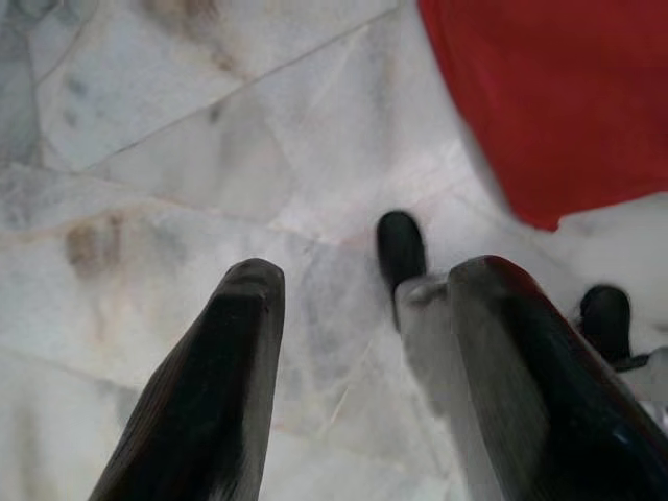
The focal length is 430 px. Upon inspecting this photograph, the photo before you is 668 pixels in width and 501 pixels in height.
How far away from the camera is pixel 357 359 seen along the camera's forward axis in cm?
64.2

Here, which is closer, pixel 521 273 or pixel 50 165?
pixel 521 273

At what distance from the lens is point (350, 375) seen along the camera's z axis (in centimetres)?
64.5

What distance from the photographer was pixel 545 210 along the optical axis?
556 millimetres

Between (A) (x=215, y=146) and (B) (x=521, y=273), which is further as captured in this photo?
(A) (x=215, y=146)

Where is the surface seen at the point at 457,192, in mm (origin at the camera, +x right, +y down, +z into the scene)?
(174, -83, 613)

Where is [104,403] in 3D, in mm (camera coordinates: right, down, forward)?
(-379, 250, 683)

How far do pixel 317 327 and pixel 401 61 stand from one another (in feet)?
1.338

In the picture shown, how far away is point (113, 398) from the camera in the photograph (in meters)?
0.681

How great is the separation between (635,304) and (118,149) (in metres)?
0.800

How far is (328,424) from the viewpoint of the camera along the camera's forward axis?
653 mm

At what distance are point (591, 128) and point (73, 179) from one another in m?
0.701

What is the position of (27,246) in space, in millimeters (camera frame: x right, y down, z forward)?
(-491, -5, 664)

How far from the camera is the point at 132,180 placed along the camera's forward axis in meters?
0.642

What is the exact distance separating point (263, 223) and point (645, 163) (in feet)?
1.544

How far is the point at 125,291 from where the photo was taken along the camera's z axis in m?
0.662

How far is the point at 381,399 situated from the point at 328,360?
3.95 inches

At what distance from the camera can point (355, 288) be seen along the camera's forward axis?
63.4cm

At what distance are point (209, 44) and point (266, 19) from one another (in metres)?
0.092

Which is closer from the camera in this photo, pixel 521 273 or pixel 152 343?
pixel 521 273

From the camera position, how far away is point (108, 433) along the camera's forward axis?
68.8 centimetres
